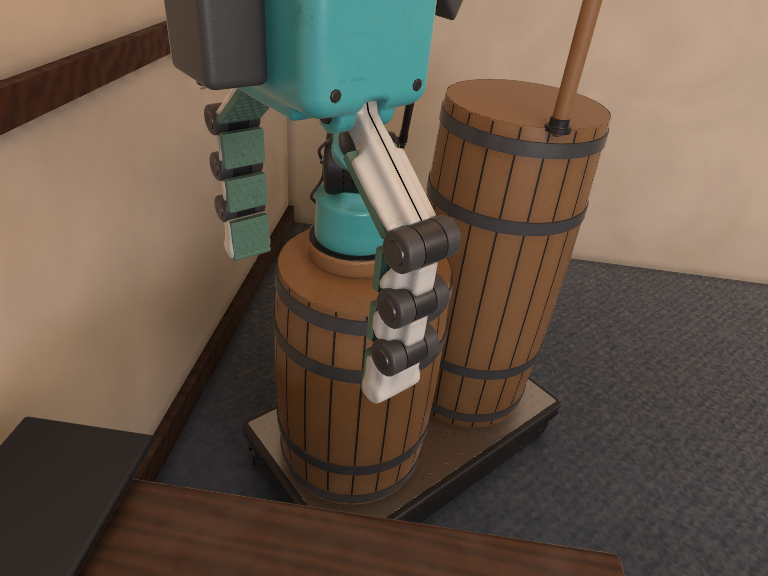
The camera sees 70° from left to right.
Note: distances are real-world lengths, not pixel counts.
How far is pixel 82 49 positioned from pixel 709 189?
245.7 centimetres

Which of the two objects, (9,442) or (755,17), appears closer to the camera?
(9,442)

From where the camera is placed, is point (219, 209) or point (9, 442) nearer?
point (219, 209)

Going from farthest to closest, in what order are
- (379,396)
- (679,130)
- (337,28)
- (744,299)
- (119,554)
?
1. (744,299)
2. (679,130)
3. (119,554)
4. (379,396)
5. (337,28)

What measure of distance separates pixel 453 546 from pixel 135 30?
3.827 feet

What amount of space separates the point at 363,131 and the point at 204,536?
60.7cm

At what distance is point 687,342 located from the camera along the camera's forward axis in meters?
2.22

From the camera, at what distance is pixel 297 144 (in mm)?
2531

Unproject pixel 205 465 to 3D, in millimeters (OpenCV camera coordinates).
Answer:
(-508, 505, 1554)

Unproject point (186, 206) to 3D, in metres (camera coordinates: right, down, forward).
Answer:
(-0.554, -0.228, 1.532)

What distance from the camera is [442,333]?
114.5 centimetres

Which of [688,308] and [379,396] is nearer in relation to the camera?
[379,396]

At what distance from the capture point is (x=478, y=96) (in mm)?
1197

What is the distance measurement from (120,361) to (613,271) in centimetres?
220.3

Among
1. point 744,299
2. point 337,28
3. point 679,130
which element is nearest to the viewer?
point 337,28

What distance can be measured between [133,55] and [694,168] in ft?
7.40

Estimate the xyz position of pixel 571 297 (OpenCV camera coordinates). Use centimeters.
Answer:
(82.9, 4.2, 241.7)

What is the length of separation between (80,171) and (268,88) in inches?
40.21

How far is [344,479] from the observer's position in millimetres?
1248

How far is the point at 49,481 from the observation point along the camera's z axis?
0.66m

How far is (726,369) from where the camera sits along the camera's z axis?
2101 mm

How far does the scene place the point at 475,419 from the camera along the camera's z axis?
4.980 ft

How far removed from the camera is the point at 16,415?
0.95 m
